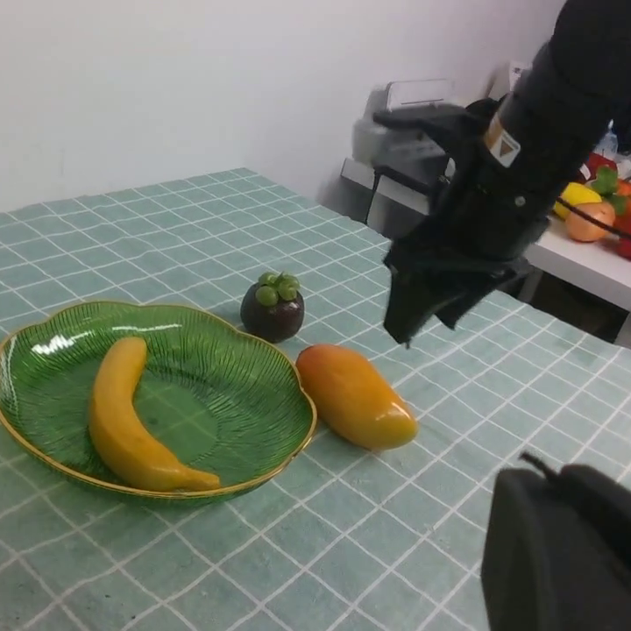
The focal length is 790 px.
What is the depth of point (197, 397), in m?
0.701
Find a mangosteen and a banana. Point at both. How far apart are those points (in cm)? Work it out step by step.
Mangosteen: pixel (270, 305), depth ≈ 79.7 cm
Banana: pixel (141, 461), depth ≈ 56.1 cm
Gap across the image ≈ 15.4 cm
Depth gap = 79.7 - 56.1 = 23.6 cm
Distance = √(gap across the image² + depth gap²) = √(15.4² + 23.6²) = 28.2 cm
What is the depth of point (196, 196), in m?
1.172
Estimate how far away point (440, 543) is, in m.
0.618
